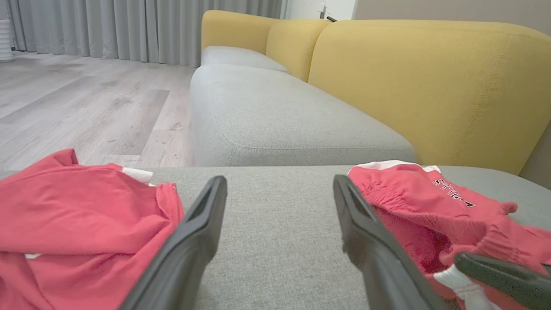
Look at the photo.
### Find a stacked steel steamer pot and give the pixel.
No stacked steel steamer pot in this image

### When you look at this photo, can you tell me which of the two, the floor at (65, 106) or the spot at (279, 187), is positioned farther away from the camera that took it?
floor at (65, 106)

